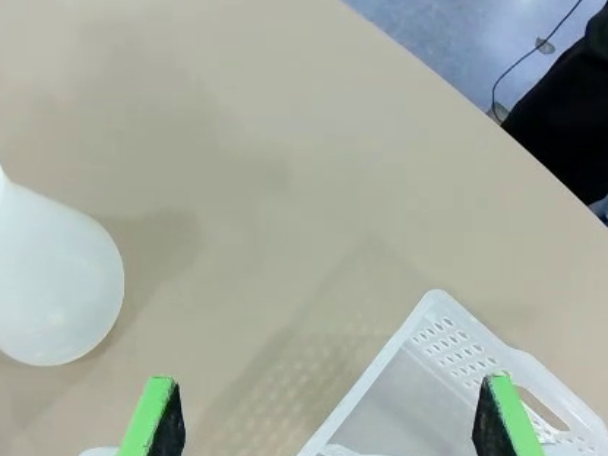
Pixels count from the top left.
The estimated depth of pixel [592, 395] from the camera is 361 mm.
Along the camera's viewing axis, pixel [28, 282] is 227 mm out.
From the viewpoint of this photo, pixel [200, 5] is 427 mm away.
The Euclidean distance from pixel [28, 282] to pixel [157, 434] measures 142 mm.
Looking through the camera, pixel [157, 434] is about 123 mm away.
